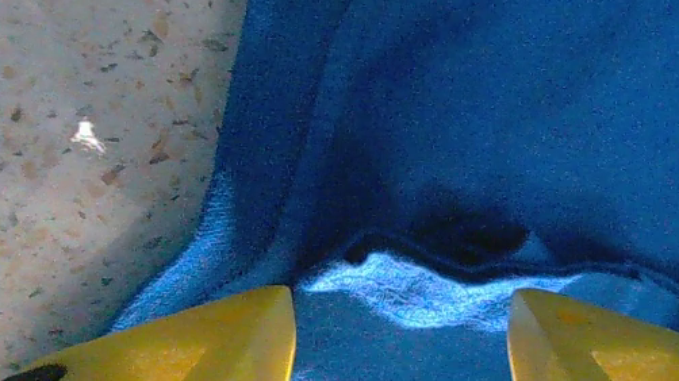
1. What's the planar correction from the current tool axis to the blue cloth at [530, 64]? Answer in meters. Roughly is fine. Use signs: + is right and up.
[0.03, 0.03]
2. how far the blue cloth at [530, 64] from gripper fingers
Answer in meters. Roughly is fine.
0.05
